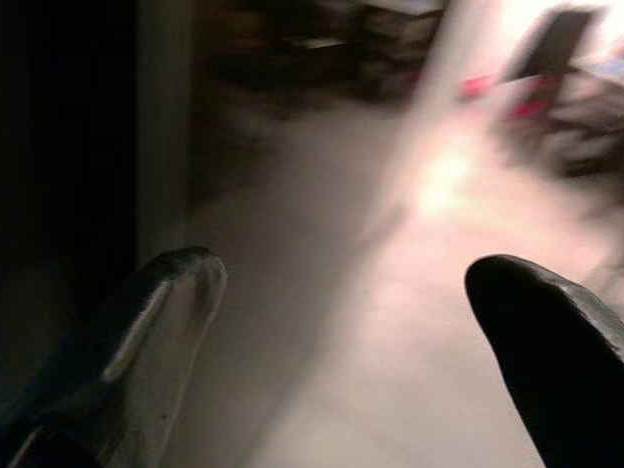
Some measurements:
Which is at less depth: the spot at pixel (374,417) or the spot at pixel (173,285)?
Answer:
The spot at pixel (173,285)
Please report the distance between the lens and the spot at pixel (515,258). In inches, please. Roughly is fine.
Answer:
About 4 in
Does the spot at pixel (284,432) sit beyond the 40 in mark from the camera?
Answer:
Nope
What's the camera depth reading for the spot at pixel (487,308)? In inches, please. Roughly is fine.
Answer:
About 4 in
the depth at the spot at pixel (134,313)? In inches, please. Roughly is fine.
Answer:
About 3 in
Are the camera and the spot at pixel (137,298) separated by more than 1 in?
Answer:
Yep
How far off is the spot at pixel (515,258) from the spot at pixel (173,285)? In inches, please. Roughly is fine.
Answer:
About 3 in
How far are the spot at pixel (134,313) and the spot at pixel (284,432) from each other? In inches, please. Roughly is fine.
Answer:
About 33 in
